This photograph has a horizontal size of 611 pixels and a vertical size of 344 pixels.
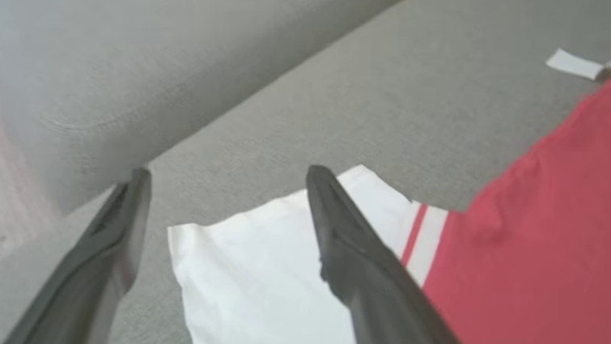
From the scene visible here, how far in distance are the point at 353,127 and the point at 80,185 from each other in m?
0.294

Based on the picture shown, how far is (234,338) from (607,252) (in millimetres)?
187

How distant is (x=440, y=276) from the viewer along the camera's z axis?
0.685ft

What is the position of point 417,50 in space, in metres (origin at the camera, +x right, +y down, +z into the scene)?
(0.098, -0.109, 0.371)

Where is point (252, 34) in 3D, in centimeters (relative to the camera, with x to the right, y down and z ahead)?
(-6.2, -16.7, 46.7)

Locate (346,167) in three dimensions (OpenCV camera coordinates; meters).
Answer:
(0.026, -0.004, 0.274)

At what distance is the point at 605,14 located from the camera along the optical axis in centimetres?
40.5

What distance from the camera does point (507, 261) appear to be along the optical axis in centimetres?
21.6

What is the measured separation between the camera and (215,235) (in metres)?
0.239

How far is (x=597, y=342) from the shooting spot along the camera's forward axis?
0.194m

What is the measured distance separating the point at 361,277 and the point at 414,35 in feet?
1.191

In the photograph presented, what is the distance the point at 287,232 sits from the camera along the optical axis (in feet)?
0.773

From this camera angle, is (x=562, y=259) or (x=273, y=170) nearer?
(x=562, y=259)

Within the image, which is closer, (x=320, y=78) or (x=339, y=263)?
(x=339, y=263)

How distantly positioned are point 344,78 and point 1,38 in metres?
0.488

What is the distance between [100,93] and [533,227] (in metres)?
0.385

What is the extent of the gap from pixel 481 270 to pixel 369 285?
156 millimetres

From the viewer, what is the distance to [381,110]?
12.30 inches

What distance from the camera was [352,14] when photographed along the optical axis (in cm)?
55.1

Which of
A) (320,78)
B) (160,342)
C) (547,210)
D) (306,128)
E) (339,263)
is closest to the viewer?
(339,263)

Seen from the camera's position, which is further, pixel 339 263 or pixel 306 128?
pixel 306 128

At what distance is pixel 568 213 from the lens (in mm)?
236

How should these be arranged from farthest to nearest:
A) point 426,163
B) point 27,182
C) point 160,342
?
point 27,182 → point 426,163 → point 160,342
